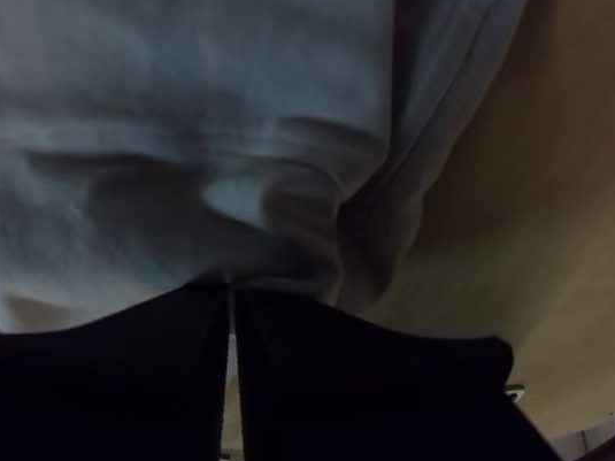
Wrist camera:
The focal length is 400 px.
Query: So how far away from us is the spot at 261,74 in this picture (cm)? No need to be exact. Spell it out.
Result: Eight centimetres.
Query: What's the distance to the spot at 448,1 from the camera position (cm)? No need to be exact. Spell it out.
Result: Seven centimetres.
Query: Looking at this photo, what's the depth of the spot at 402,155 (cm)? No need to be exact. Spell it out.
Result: Nine centimetres.
